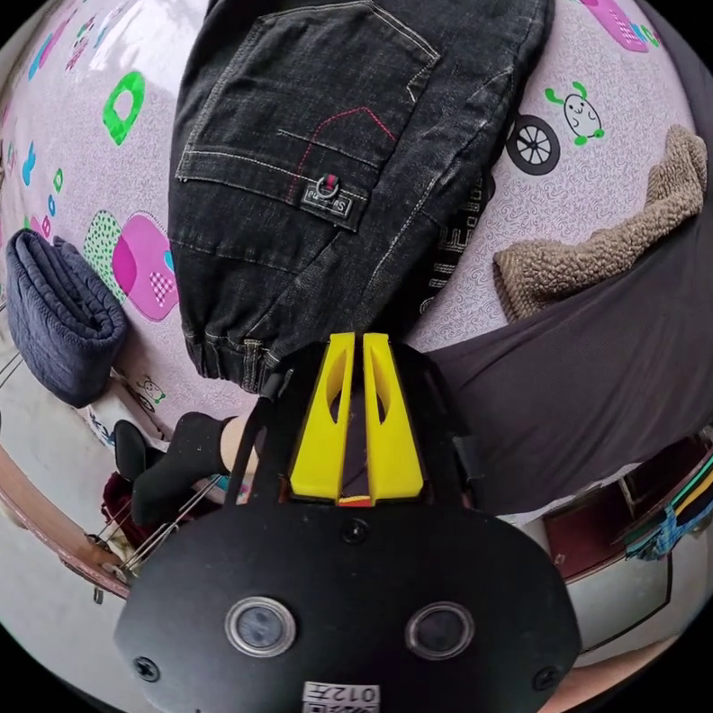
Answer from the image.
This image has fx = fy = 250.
Let me know how far beyond point (485,216) point (154,418) sits along the viewing direction.
A) 5.7 inches
B) 8.6 inches
-> B)
Farther one, point (212,469) or point (529,275)?
A) point (212,469)
B) point (529,275)
-> A)
Please tell me the depth of point (475,284) as seen from the camera.
A) 7.0 inches
B) 4.6 inches
-> A)
the camera and point (498,318) more than 4 inches apart?
A) No
B) Yes
-> B)
